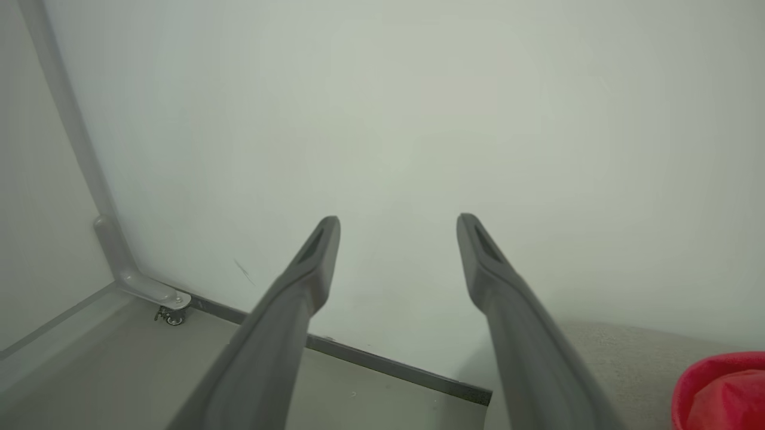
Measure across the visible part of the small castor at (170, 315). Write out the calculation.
Physical size ≈ 6.9 cm
Opposite edges: (156, 314), (185, 317)
Size in pixels = √((185 - 156)² + (317 - 314)²) = 29 px
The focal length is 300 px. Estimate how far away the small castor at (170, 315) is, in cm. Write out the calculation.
Distance = focal length × physical size / size in pixels = 300 × 6.9 / 29 = 71.4 cm
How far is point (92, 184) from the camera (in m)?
0.605
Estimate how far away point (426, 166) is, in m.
0.395
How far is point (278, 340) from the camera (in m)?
0.067
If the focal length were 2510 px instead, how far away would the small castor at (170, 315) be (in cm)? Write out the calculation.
Distance = focal length × physical size / size in pixels = 2510 × 6.9 / 29 = 597.2 cm
